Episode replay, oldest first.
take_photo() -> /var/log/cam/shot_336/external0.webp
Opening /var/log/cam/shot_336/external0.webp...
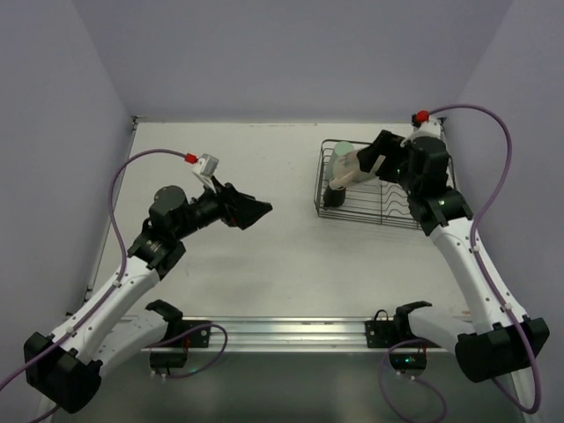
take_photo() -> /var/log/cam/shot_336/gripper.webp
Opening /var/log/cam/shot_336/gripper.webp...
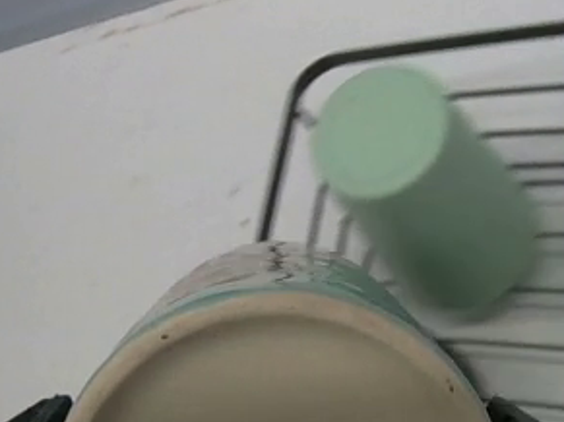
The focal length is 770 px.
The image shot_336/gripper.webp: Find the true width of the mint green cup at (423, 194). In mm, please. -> 66
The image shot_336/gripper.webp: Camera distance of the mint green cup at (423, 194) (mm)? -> 307
